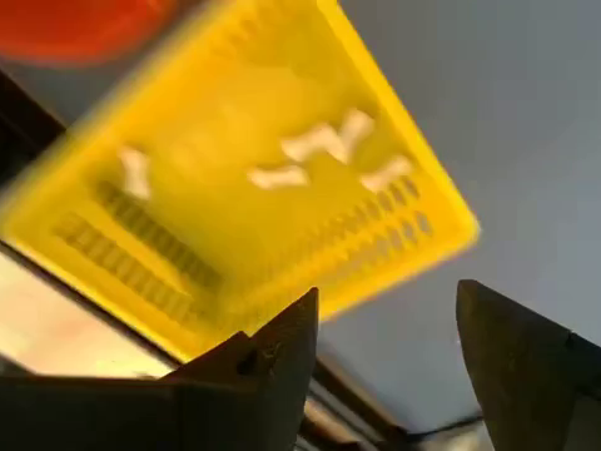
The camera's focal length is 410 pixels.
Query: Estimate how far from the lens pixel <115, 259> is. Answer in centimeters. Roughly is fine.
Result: Approx. 20 cm
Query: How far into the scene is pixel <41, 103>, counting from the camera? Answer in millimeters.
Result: Approx. 196 mm
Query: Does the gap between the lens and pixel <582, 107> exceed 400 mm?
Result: No
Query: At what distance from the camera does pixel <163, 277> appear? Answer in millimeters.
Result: Approx. 210 mm
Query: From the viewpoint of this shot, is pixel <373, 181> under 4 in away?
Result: No
